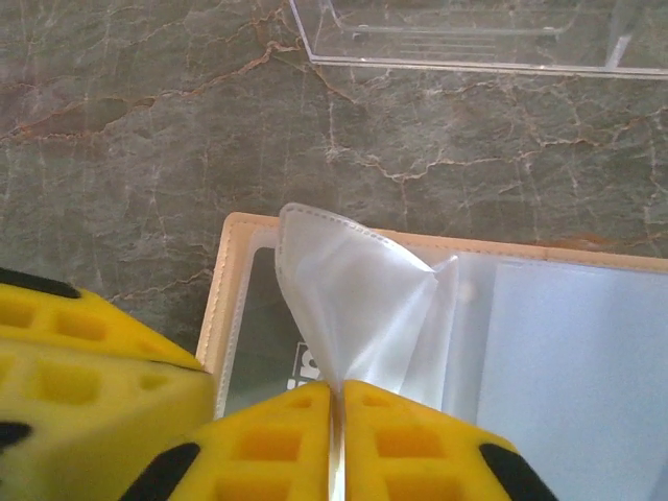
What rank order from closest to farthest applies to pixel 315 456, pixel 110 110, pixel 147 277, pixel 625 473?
pixel 315 456 < pixel 625 473 < pixel 147 277 < pixel 110 110

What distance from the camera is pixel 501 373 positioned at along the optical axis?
111mm

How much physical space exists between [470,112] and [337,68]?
5.1 cm

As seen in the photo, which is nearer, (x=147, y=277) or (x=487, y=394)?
(x=487, y=394)

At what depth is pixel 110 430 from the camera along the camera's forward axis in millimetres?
62

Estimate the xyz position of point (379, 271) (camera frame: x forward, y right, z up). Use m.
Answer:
(0.117, 0.012, -0.007)

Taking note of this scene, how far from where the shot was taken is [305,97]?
0.150 metres

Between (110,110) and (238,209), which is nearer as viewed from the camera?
(238,209)

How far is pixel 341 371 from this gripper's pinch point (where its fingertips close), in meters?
0.012

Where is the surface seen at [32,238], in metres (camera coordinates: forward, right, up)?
(0.172, -0.130, 0.004)

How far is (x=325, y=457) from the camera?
0.201 feet

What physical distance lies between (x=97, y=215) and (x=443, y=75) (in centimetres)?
14.4

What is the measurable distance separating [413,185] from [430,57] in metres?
0.046

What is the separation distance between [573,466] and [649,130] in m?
0.096

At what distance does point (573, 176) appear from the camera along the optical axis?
0.121 meters

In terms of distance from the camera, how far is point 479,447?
6.3cm

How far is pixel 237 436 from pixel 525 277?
0.287ft

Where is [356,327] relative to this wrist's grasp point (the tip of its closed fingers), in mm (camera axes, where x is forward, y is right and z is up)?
(18, 5, 13)

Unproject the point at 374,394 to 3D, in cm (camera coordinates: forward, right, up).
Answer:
(8.3, 0.7, -3.0)

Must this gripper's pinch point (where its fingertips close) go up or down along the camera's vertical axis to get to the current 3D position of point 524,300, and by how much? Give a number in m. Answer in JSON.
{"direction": "up", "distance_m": 0.020}

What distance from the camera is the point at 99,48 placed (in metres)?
0.184

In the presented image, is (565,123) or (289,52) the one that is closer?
(565,123)

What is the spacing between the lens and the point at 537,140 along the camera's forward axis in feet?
0.412

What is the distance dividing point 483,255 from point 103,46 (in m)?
0.188

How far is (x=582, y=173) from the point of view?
120mm

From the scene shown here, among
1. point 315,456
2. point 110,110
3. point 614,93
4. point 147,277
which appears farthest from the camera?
point 110,110

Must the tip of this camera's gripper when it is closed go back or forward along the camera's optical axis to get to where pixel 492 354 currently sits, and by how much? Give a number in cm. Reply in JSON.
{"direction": "forward", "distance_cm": 1.9}
